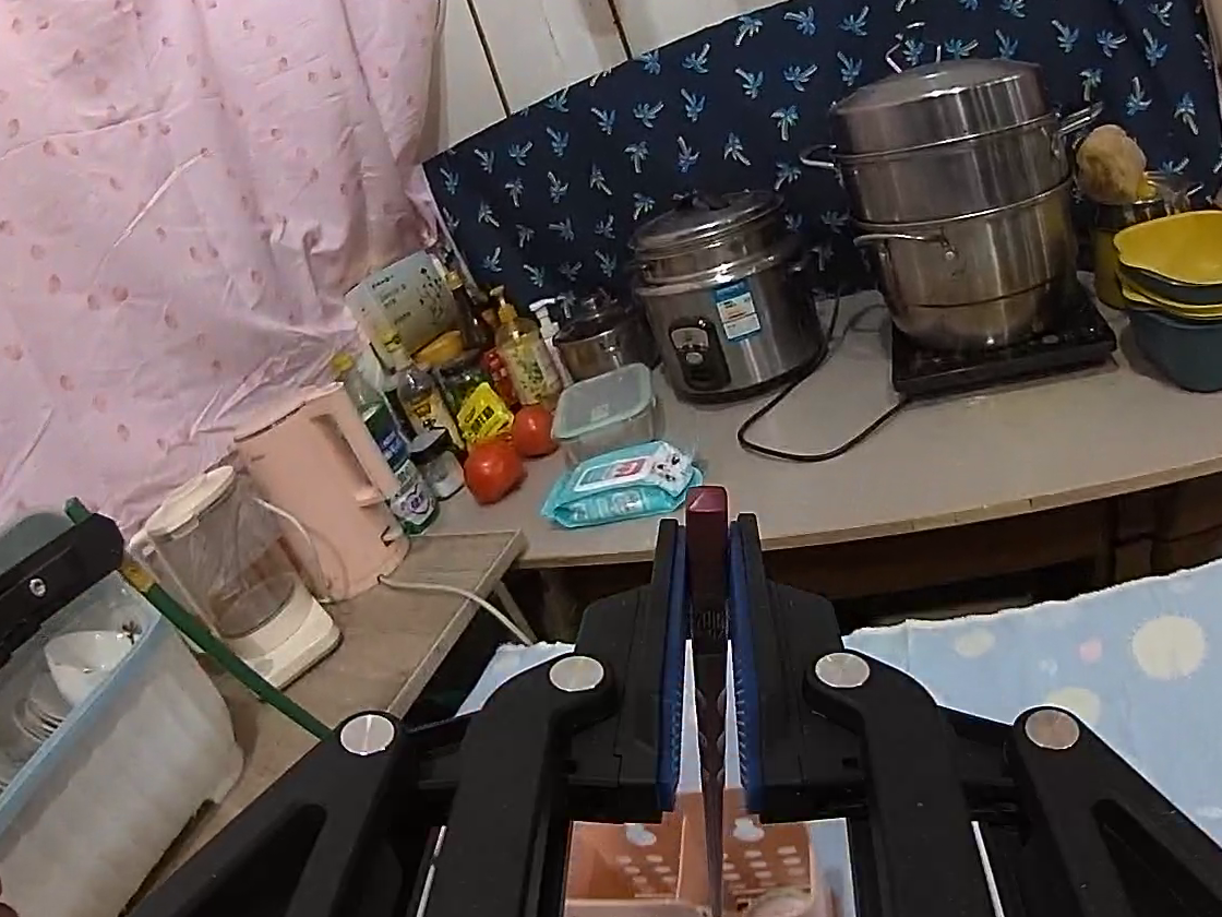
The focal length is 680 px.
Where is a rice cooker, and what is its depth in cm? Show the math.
Pixel: (719, 283)
Edge pixels: (650, 323), (802, 263)
Span in pixels = √((802 - 650)² + (323 - 263)²) = 163 px
True span ≈ 22.7 cm
Depth = focal length · true span / span in pixels = 680 · 22.7 / 163 = 94.7 cm
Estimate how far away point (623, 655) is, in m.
0.09
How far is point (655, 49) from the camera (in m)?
1.03
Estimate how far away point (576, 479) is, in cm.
80.8
